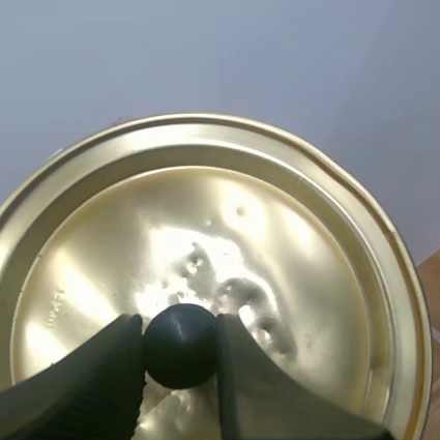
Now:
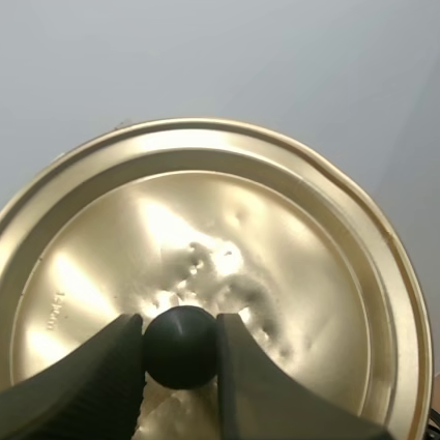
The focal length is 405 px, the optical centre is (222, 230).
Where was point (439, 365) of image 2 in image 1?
hidden
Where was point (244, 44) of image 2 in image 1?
out of view
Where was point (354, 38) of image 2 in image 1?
out of view
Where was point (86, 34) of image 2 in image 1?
out of view
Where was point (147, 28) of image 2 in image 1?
out of view
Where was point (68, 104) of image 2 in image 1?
out of view
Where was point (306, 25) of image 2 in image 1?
out of view
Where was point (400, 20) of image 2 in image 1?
out of view
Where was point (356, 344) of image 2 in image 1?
moved
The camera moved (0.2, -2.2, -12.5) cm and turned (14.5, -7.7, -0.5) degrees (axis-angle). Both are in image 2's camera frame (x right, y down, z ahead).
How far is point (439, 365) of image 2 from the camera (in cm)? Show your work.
In image 1: hidden, so can't triangulate
Estimated depth ≈ 65.6 cm
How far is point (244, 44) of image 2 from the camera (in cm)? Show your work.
In image 1: out of view, so can't triangulate
Estimated depth ≈ 41.6 cm
